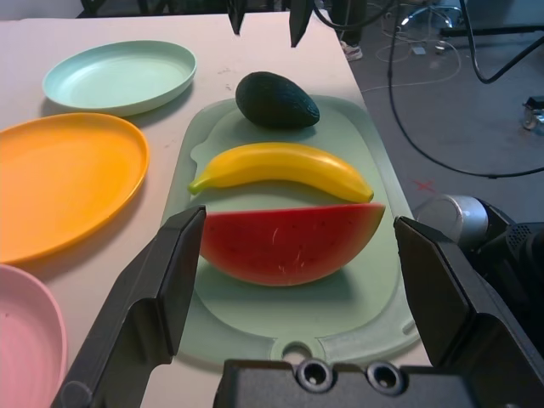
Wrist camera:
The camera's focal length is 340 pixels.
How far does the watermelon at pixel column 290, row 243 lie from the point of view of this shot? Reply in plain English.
In camera coordinates, the watermelon at pixel column 290, row 243 has a depth of 21.2 centimeters.
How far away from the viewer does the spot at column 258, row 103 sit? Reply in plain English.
From the viewpoint of this photo, the spot at column 258, row 103 is 36.0 centimeters away.
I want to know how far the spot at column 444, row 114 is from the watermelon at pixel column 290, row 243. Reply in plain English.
The actual distance between the spot at column 444, row 114 and the watermelon at pixel column 290, row 243 is close to 195.6 centimeters.
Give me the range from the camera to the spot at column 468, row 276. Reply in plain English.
The spot at column 468, row 276 lies at roughly 8.7 centimeters from the camera.
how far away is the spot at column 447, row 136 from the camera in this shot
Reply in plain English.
By my estimate, the spot at column 447, row 136 is 171.1 centimeters from the camera.
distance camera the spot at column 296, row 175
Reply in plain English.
The estimated depth of the spot at column 296, row 175 from the camera is 31.5 centimeters.
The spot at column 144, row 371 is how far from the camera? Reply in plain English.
The range from the camera to the spot at column 144, row 371 is 8.4 centimeters.
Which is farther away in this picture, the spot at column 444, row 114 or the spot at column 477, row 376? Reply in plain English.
As for the spot at column 444, row 114 and the spot at column 477, row 376, the farther away is the spot at column 444, row 114.
